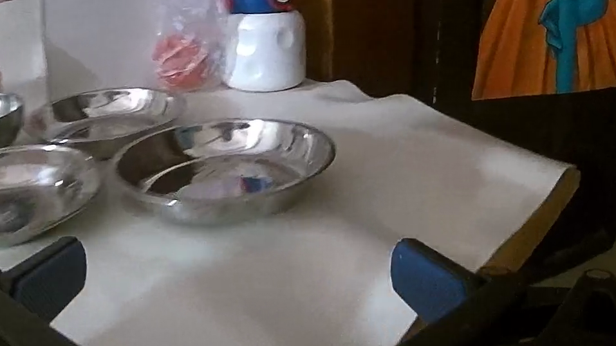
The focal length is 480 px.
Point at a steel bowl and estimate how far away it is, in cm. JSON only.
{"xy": [238, 168], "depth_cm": 38.6}
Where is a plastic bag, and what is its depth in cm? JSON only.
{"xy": [192, 38], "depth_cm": 58.7}
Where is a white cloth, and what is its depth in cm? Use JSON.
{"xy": [288, 291], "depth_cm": 24.9}
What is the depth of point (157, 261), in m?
0.280
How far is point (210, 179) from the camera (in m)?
0.374
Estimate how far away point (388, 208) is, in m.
0.327
